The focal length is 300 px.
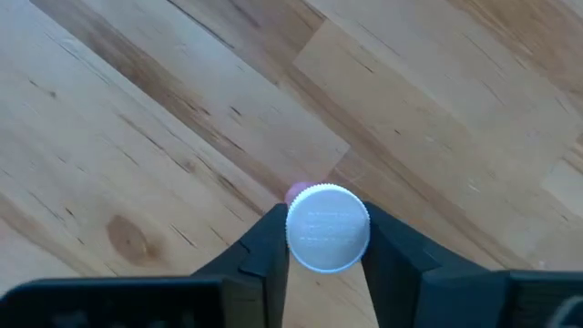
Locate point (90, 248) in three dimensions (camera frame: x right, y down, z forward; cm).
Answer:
(-10.8, 4.3, 15.2)

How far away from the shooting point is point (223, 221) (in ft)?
0.497

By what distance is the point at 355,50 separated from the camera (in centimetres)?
15.0

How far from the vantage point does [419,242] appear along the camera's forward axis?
0.240 feet

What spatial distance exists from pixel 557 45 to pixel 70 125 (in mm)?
255

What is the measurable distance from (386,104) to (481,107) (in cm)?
4.9

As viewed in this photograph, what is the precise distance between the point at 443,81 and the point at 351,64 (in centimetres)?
4.8

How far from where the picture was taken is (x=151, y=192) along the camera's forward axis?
0.151 metres

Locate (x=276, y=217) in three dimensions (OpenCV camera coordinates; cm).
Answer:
(-0.6, 1.6, 9.1)

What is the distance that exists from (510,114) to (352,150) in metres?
0.084

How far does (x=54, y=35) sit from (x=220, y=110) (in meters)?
0.096

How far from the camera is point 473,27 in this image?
0.150 meters

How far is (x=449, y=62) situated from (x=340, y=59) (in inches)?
2.21

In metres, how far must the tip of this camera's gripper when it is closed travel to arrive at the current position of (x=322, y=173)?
0.044

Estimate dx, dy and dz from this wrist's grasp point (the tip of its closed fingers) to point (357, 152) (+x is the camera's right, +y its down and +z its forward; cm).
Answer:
(2.0, -2.5, 4.2)

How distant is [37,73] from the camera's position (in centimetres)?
15.1

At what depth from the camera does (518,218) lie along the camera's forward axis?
15.1cm

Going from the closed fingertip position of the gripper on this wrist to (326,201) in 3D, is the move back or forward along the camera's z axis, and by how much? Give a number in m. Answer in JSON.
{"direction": "back", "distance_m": 0.020}

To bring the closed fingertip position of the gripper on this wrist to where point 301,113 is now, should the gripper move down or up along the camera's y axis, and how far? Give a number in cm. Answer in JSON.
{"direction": "up", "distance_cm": 4.5}

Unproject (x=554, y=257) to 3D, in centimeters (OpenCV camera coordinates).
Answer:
(13.3, 4.8, 15.1)

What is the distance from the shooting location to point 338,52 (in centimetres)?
15.0

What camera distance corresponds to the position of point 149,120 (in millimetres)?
151
